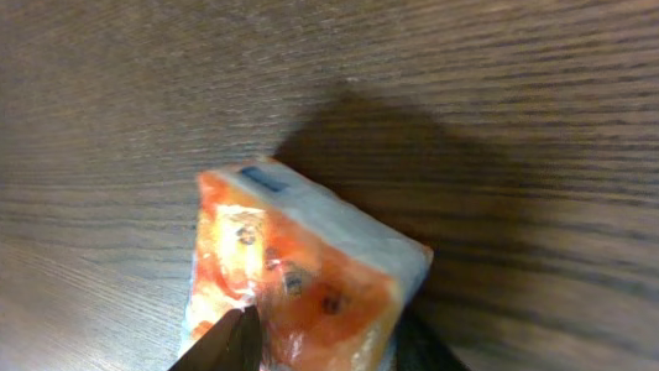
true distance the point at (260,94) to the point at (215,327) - 2.4 inches
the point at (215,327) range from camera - 3.2 inches
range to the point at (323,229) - 3.3 inches
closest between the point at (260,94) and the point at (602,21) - the point at (602,21)
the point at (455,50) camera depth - 3.1 inches
